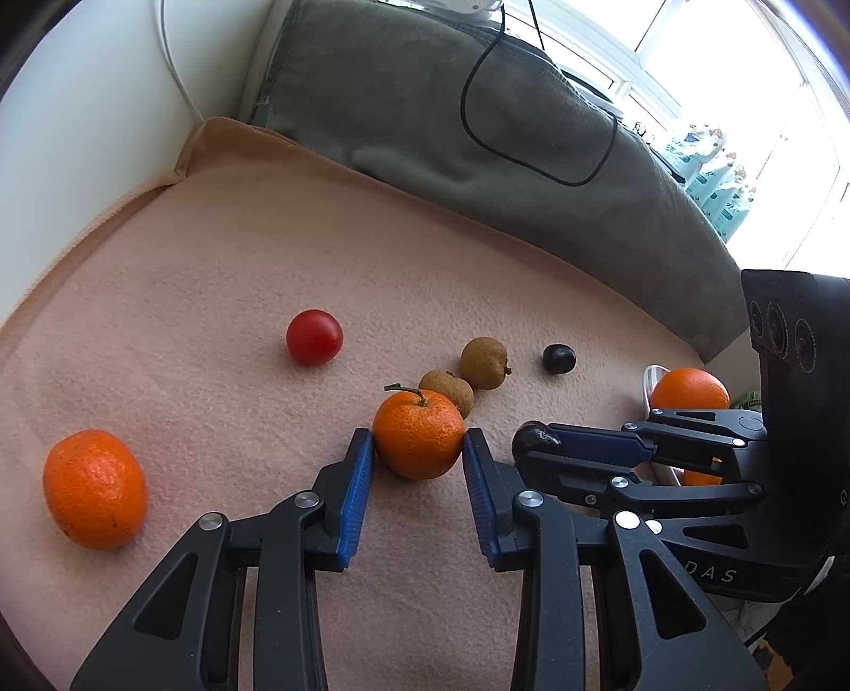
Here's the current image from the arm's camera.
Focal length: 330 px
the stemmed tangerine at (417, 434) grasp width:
34 millimeters
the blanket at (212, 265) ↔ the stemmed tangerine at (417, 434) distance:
147 millimeters
